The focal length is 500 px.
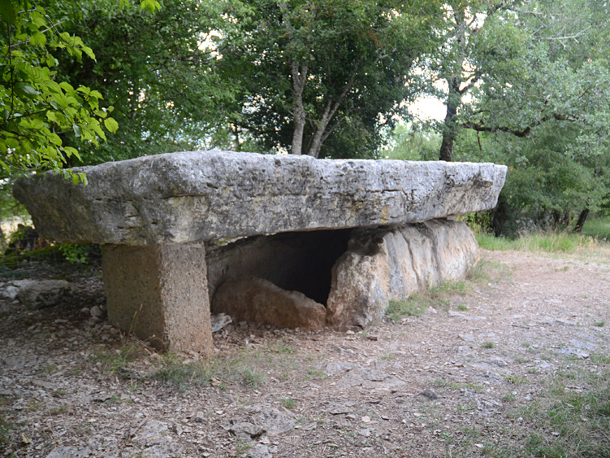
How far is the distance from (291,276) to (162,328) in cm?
265

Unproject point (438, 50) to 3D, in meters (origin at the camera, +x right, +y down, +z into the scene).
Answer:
(2.49, -3.32, 9.41)

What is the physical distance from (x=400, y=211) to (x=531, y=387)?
230 cm

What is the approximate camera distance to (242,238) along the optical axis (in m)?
6.42

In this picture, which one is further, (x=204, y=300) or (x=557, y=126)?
(x=557, y=126)

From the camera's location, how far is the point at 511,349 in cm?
444

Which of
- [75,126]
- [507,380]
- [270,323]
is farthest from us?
[270,323]

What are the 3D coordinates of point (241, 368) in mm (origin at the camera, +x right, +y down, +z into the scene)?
(-485, 1070, 3870)

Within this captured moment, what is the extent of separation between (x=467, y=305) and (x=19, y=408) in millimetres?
4681

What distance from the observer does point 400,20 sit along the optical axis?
798cm

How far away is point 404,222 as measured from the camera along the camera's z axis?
18.2 feet

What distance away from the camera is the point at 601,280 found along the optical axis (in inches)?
286

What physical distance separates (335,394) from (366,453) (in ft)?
2.70

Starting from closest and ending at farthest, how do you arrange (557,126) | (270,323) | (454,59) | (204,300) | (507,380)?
(507,380), (204,300), (270,323), (454,59), (557,126)

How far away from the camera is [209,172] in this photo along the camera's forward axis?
3592 mm

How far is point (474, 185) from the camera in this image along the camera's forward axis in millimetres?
6532

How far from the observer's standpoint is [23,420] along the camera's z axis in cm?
292

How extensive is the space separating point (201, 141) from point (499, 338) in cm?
723

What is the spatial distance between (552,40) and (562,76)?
228 centimetres

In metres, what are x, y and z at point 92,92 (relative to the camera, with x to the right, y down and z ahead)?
(-1.04, -0.67, 2.49)

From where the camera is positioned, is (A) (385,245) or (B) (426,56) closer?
(A) (385,245)

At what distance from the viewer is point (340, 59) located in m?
9.47

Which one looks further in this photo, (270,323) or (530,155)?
(530,155)
